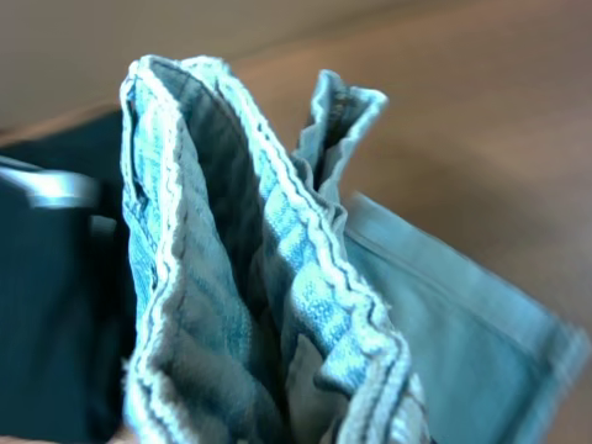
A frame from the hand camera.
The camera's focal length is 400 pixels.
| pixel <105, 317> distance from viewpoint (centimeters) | 32.0 |
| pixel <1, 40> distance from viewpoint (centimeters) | 31.9 |
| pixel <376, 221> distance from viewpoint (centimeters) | 33.0 |
